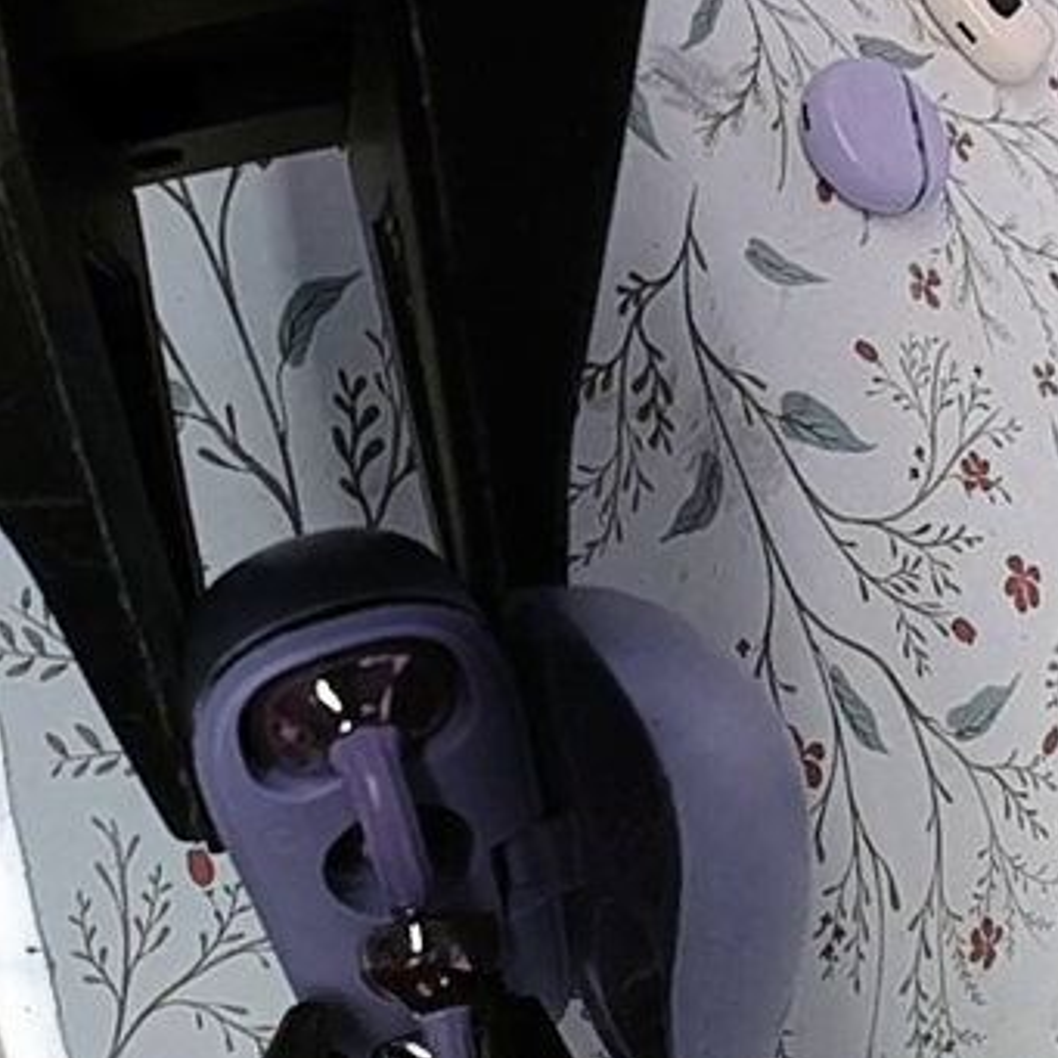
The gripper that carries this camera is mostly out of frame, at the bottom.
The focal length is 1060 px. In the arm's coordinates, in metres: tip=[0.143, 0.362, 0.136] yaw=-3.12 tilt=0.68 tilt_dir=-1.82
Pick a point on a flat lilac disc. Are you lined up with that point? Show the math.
Flat lilac disc: pixel (876, 131)
Going straight down, the gripper lands at: (283, 871)
Offset right in the image ≈ 0.164 m
Offset up in the image ≈ 0.189 m
Image right, in the arm's axes = (cos(yaw), sin(yaw)) = (cos(-3.12), sin(-3.12)) = (-1.000, -0.022)
Image up, in the arm's axes = (-sin(yaw), cos(yaw)) = (0.022, -1.000)
Move = offset right × image right + offset up × image up = 0.164 × (-1.000, -0.022) + 0.189 × (0.022, -1.000) = (-0.160, -0.193) m
New position = tip + move = (0.143, 0.362) + (-0.160, -0.193) = (-0.017, 0.169) m
Length of the move = √((-0.160)² + (-0.193)²) = 0.251 m
Lined up (within 0.02 m)? 0.251 ≥ 0.02, so no
